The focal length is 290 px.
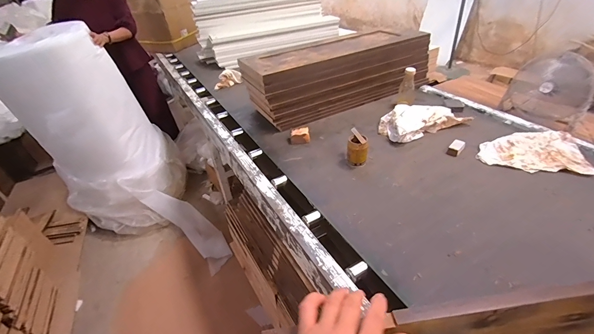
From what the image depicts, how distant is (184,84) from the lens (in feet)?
5.967

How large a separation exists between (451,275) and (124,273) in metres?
1.850

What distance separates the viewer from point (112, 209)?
6.409 ft

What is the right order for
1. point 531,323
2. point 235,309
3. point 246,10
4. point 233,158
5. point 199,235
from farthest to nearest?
point 246,10 → point 199,235 → point 235,309 → point 233,158 → point 531,323

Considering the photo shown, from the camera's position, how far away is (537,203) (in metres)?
0.798

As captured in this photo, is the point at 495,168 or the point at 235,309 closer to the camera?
the point at 495,168

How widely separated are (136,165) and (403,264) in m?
1.796

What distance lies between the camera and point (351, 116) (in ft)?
4.295

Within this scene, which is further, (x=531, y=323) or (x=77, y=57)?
(x=77, y=57)

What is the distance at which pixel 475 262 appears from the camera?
664 mm

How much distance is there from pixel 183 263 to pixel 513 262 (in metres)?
1.570

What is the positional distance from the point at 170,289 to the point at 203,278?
0.574 ft

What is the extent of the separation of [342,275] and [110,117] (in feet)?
5.630

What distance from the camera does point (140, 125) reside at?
202.6 cm

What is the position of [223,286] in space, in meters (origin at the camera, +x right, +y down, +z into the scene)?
(-0.400, 0.653, 1.602)

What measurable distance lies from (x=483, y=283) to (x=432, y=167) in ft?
1.408

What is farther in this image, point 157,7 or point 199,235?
point 157,7

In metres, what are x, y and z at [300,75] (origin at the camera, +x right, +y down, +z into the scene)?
(0.015, -0.366, 1.170)

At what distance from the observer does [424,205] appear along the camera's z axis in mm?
839

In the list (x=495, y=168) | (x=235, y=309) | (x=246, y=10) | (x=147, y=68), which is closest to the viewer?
(x=495, y=168)

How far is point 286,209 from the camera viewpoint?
2.819 feet

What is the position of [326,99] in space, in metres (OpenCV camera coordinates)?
(0.129, -0.296, 1.289)

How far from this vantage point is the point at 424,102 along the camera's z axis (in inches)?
52.19
